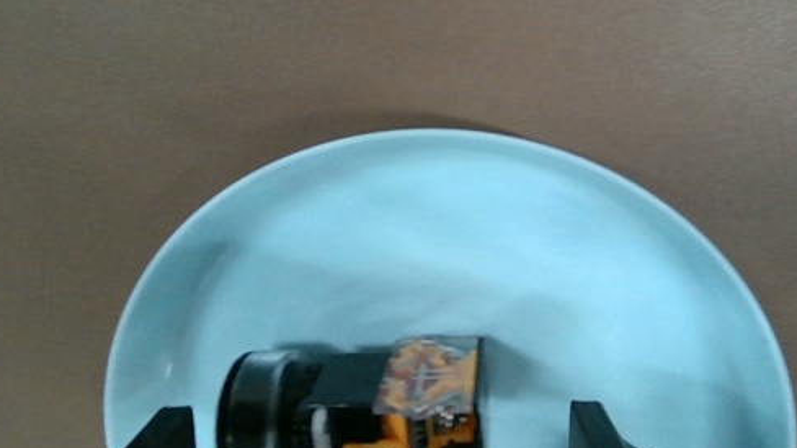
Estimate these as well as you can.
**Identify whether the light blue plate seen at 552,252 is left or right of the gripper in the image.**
With the gripper as reference, the light blue plate seen at 552,252 sits to the right.

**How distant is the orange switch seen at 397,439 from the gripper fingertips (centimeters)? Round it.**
Straight-line range from the fingertips to the orange switch seen at 397,439: 2 cm.

